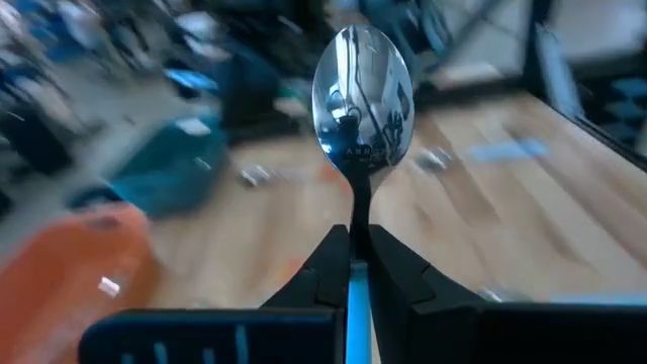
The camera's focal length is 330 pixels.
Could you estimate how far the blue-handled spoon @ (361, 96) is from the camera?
Around 91 mm.
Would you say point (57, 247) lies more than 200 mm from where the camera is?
yes
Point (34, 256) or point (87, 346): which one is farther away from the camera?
Point (34, 256) sits farther back.
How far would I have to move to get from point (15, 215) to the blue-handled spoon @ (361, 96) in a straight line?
3144 mm
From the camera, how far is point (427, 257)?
That's 347 mm.
